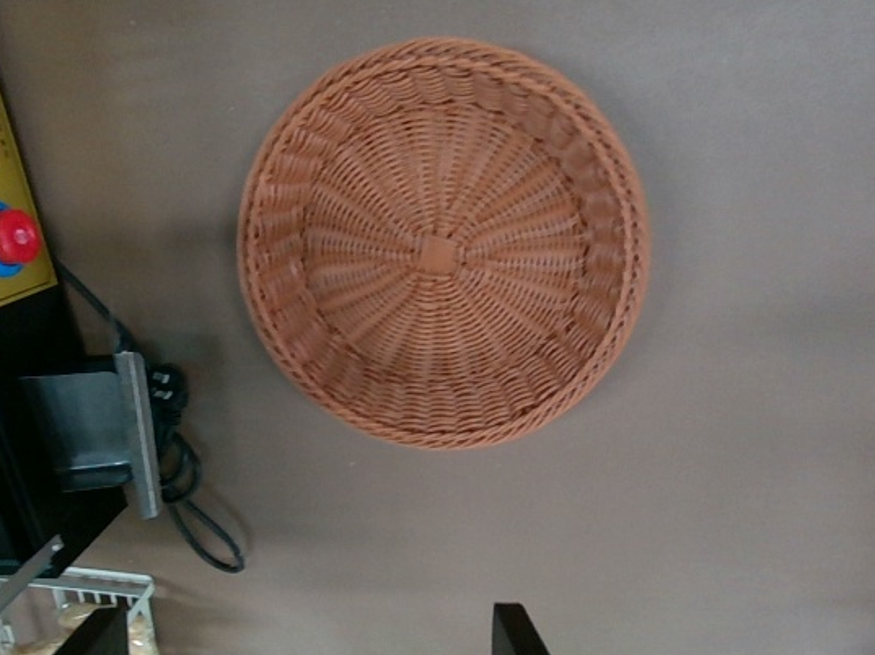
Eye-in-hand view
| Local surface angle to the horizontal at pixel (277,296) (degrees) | 58 |
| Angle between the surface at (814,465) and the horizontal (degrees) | 0 |
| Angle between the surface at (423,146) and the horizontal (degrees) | 2 |
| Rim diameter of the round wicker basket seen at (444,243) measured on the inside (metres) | 0.275 |
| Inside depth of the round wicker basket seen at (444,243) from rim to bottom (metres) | 0.048 |
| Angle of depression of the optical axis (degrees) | 71 |
